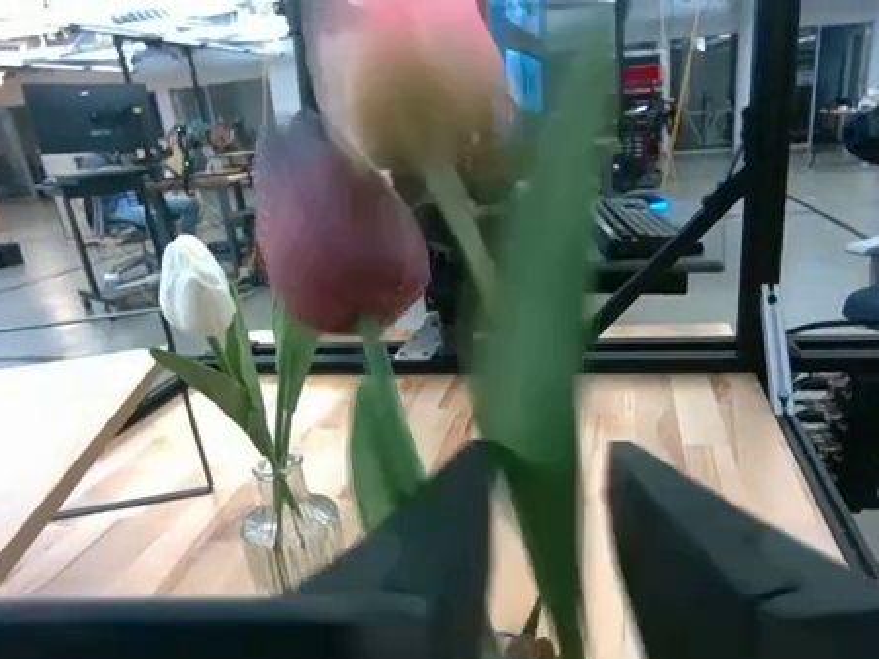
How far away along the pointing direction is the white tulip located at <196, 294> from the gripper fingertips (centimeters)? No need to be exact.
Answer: 18 centimeters
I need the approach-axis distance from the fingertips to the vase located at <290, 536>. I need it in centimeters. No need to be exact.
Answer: 23 centimeters
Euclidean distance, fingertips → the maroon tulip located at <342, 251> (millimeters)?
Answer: 58 millimeters
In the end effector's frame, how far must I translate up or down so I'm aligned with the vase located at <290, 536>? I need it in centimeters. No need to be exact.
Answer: 18 centimeters down
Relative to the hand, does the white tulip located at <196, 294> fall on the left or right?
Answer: left
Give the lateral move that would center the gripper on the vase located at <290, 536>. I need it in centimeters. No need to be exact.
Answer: 14 centimeters left
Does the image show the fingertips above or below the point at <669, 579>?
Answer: above
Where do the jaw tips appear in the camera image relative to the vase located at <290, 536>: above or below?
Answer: above
